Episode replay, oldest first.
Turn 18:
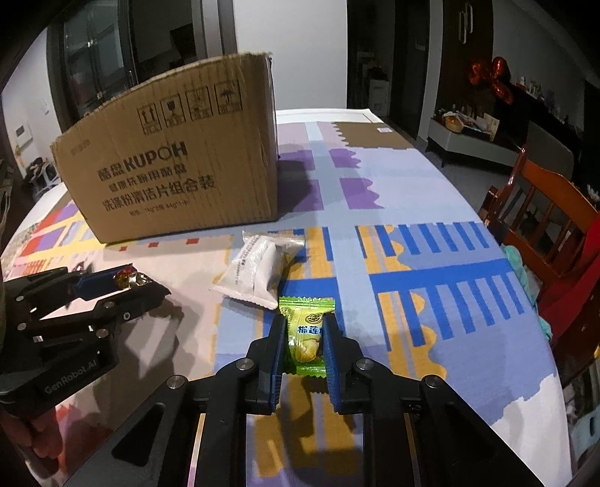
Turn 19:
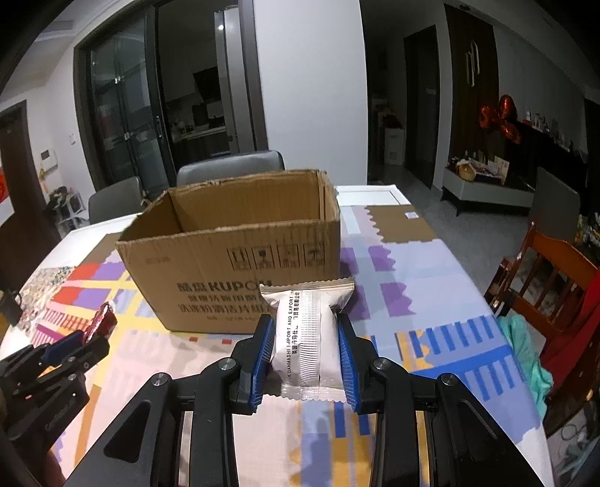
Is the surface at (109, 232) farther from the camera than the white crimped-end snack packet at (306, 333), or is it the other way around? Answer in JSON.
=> {"answer": "surface at (109, 232)"}
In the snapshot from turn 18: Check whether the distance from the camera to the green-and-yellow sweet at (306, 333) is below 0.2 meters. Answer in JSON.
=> {"answer": true}
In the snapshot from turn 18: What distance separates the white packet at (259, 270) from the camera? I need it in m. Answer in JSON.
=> {"answer_m": 0.149}
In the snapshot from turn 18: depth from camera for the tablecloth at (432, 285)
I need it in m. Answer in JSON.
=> {"answer_m": 0.164}
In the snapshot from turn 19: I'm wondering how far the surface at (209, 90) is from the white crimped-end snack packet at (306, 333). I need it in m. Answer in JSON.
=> {"answer_m": 3.913}
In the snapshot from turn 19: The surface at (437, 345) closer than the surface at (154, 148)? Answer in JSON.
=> {"answer": true}
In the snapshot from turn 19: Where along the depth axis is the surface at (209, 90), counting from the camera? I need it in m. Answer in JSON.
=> {"answer_m": 2.636}
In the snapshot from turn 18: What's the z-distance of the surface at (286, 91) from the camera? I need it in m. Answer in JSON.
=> {"answer_m": 1.050}
